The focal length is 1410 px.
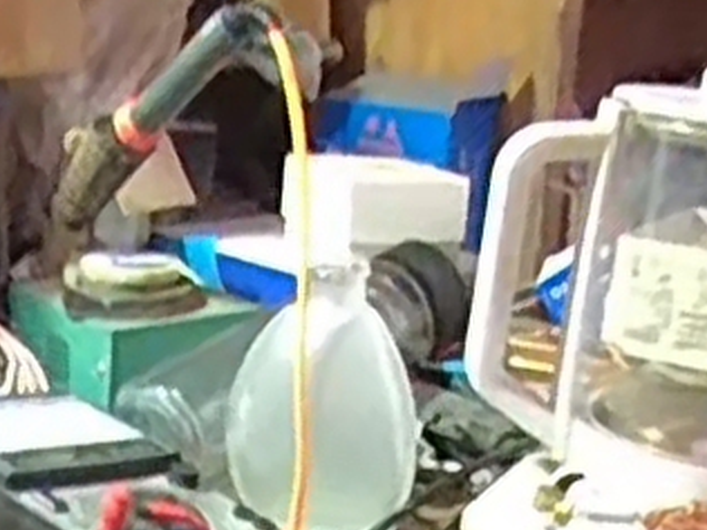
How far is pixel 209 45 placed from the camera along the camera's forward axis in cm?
67.6

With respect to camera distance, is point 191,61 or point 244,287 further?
point 244,287

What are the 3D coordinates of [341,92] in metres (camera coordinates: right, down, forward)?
(-0.010, -0.138, 1.139)

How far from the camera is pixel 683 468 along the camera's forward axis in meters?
0.628

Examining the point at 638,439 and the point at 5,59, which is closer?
the point at 638,439

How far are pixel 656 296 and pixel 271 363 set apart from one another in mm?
235

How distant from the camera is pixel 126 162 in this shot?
750mm

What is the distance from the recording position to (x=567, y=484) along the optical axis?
651 millimetres

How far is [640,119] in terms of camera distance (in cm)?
63.8

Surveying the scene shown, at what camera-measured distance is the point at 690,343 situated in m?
0.790

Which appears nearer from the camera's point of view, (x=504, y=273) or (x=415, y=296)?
(x=504, y=273)

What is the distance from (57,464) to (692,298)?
14.12 inches

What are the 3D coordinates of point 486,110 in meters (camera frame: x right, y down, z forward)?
(0.106, -0.123, 1.135)

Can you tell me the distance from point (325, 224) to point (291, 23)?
0.294 metres

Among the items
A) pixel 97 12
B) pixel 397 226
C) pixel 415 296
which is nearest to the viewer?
pixel 415 296

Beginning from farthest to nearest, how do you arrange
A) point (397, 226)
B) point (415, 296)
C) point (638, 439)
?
point (397, 226) → point (415, 296) → point (638, 439)

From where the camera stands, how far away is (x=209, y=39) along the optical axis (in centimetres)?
67.3

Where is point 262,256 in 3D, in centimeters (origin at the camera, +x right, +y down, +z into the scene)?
(-5.8, -0.6, 90.1)

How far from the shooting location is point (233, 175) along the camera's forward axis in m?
1.169

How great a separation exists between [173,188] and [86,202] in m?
0.151

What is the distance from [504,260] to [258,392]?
0.134 m

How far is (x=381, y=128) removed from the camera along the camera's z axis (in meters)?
1.122

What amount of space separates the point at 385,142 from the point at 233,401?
479mm
